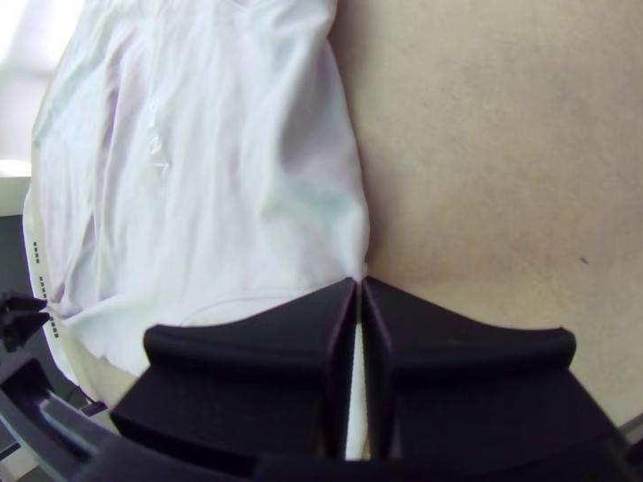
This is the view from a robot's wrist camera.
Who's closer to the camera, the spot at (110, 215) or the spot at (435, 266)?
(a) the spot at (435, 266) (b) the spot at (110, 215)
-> a
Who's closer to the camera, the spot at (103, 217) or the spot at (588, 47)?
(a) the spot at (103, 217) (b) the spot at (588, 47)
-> b
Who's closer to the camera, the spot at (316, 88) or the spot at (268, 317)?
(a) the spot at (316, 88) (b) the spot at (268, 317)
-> b
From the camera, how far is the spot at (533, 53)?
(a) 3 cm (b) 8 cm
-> b
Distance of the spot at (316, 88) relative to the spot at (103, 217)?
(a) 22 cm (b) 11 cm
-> a
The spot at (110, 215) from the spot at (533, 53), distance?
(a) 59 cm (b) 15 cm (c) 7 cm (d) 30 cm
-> d
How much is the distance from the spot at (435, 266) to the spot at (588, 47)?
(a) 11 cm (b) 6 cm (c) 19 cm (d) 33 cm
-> a
